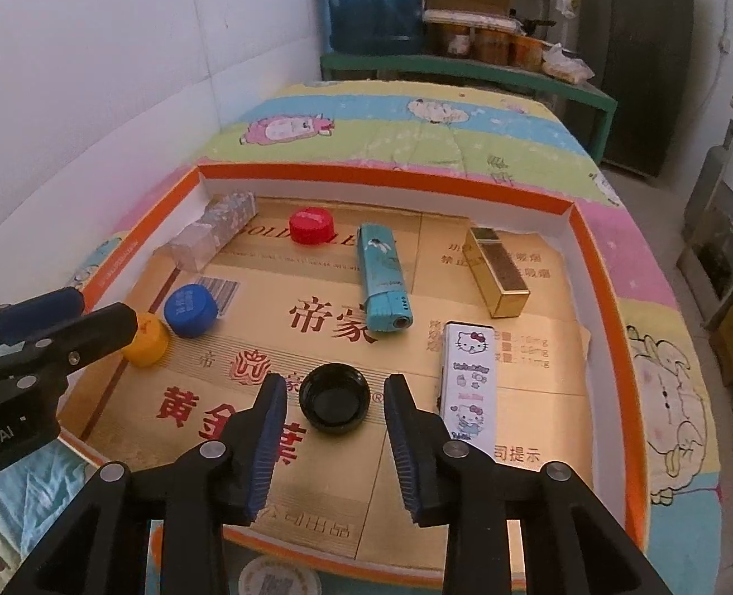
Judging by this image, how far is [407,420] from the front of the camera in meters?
0.093

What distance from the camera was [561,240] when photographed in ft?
0.725

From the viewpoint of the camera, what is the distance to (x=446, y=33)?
2.305 ft

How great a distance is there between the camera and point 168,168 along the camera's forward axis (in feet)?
1.097

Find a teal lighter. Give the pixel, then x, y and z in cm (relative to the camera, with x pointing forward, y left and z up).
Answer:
(381,276), at (18.1, -0.8, 1.1)

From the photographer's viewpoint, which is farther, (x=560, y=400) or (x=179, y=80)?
(x=179, y=80)

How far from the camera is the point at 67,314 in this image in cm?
13.2

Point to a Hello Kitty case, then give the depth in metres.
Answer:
(468, 378), 0.145 metres

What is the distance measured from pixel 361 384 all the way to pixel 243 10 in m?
0.582

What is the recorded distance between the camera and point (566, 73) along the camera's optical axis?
66.1cm

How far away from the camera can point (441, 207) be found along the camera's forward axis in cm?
24.0

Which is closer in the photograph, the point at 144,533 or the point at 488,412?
the point at 144,533

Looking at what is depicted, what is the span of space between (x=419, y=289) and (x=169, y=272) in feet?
0.523

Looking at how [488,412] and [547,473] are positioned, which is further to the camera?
[488,412]

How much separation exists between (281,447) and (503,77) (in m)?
0.926

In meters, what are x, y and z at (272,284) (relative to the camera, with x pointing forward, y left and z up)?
(0.194, 0.054, 0.008)

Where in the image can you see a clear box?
(214,237)

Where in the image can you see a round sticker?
(278, 590)

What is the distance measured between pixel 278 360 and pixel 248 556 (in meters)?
0.095

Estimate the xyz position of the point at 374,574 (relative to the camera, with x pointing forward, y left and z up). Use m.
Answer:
(0.083, -0.005, -0.087)

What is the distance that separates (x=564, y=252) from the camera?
215mm

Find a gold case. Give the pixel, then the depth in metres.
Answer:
(498, 279), 0.175 metres

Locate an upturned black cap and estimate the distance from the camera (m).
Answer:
(334, 398), 0.146 m
